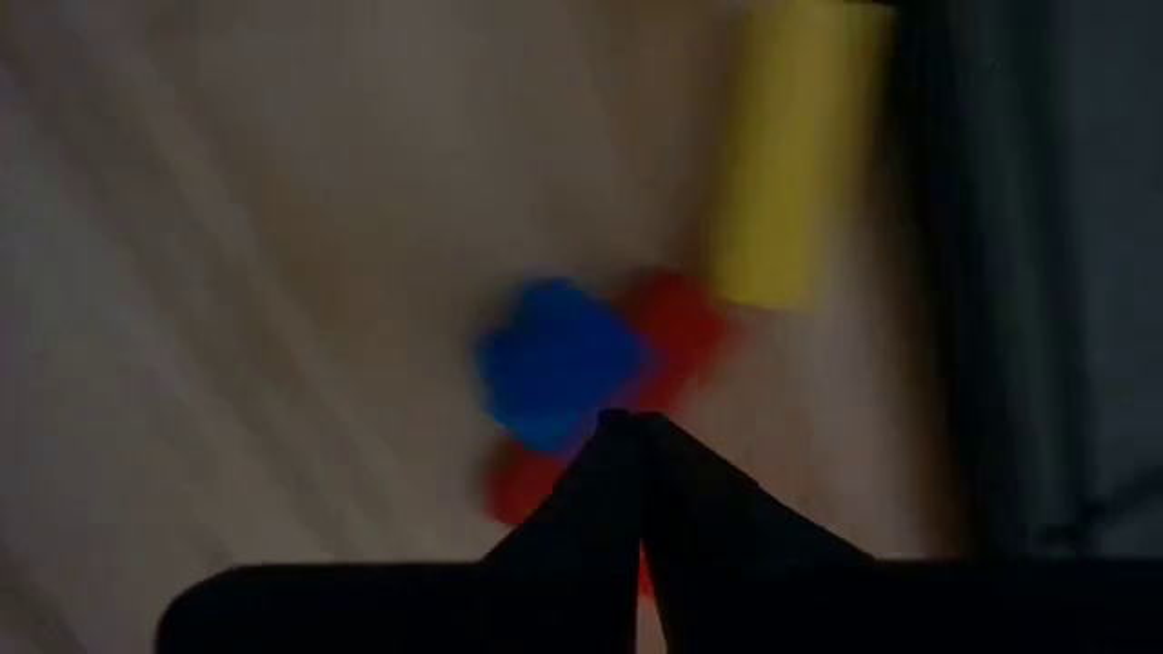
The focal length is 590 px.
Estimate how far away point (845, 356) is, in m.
0.179
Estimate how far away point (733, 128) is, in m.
0.150
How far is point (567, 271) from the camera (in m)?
0.149
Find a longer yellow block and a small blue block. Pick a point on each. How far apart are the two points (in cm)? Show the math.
Longer yellow block: pixel (818, 39), depth ≈ 13.5 cm
Small blue block: pixel (564, 356), depth ≈ 13.5 cm
Difference in the image plane ≈ 9.4 cm
Depth difference = 13.5 − 13.5 = 0.0 cm
Total distance = √(difference in the image plane² + depth difference²) = √(9.4² + 0.0²) = 9.4 cm
